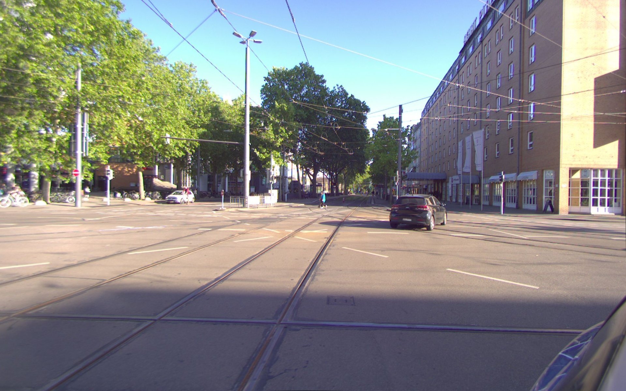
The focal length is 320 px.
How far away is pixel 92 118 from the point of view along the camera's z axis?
30.6 m

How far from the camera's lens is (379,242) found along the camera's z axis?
9.01 meters

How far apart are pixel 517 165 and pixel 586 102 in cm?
927

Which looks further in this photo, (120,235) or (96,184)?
(96,184)

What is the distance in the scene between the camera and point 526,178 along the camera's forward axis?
33.6 m

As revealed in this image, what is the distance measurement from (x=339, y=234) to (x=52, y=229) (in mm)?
9472

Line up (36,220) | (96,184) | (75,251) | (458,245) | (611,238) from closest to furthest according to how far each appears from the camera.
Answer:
(75,251), (458,245), (611,238), (36,220), (96,184)

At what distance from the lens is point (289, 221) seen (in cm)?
1438

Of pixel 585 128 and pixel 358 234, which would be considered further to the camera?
pixel 585 128

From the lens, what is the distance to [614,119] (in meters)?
26.9

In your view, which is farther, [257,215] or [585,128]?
[585,128]

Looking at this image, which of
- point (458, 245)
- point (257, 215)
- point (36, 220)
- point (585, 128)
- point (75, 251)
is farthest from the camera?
point (585, 128)

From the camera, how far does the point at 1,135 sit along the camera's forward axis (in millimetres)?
25928

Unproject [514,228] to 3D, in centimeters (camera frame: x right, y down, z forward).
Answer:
(847, 146, 1330)

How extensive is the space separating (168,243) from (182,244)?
39 cm

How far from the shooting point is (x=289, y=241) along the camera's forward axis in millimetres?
8857

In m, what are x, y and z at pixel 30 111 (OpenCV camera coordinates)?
(-22.79, -6.35, 26.51)

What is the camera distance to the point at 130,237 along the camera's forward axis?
29.8 ft

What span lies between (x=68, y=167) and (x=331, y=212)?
24463 millimetres

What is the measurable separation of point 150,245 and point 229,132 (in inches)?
2026

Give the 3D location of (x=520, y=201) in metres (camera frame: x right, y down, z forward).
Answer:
(22.29, 0.99, 34.07)

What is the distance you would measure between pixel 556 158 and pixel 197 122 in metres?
40.8

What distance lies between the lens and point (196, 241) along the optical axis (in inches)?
342
